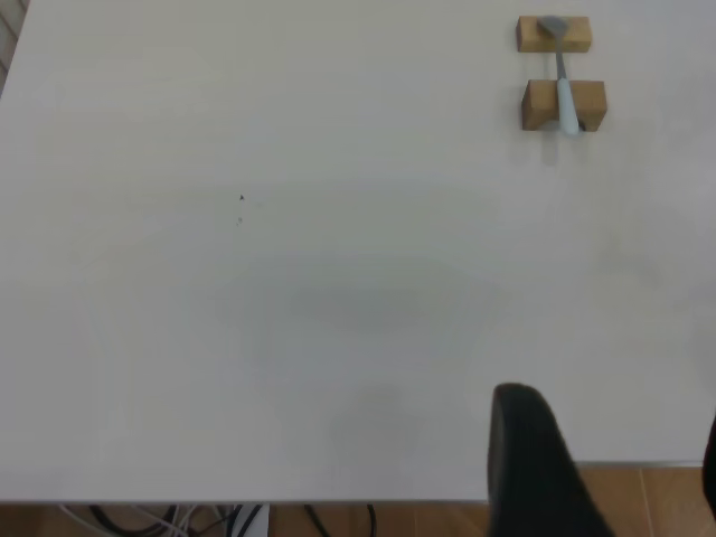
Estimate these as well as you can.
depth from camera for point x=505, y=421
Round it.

4 in

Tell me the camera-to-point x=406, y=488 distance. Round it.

18 in

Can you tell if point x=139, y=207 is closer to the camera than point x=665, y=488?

yes

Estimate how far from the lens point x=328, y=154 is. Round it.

22 in

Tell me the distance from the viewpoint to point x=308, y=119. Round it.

23 in

